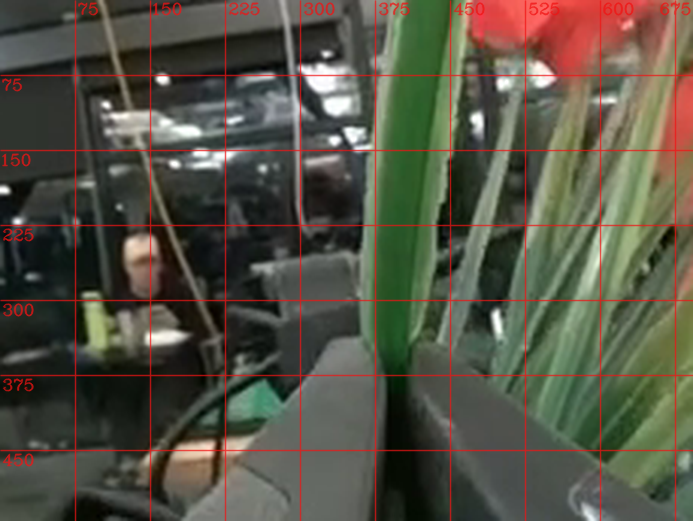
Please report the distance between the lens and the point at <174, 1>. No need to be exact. Roughly 443 cm.
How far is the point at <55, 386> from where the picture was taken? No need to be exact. Roughly 429 cm.
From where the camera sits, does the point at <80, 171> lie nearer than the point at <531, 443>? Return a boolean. False
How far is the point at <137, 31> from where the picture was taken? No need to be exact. Roughly 442 cm.
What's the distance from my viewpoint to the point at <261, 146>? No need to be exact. Roughly 441 cm.
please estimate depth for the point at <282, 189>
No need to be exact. Roughly 439 cm.
